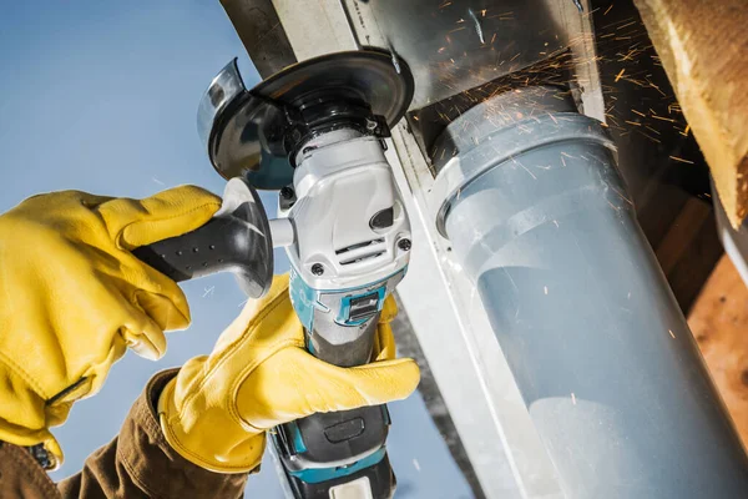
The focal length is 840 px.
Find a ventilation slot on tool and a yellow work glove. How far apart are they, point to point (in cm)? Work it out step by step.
Ventilation slot on tool: at (360, 251), depth ~ 49.4 cm
Yellow work glove: at (268, 384), depth ~ 56.4 cm
Offset in the image plane ~ 10.9 cm
Depth offset = 56.4 - 49.4 = 7.0 cm
Distance = sqrt(offset in the image plane**2 + depth offset**2) = sqrt(10.9**2 + 7.0**2) = 13.0 cm
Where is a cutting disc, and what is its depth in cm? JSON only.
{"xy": [298, 90], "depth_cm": 50.1}
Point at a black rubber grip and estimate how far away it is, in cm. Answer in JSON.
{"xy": [218, 251], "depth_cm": 47.6}
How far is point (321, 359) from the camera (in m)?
0.551
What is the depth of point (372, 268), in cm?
49.9
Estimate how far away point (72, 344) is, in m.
0.417
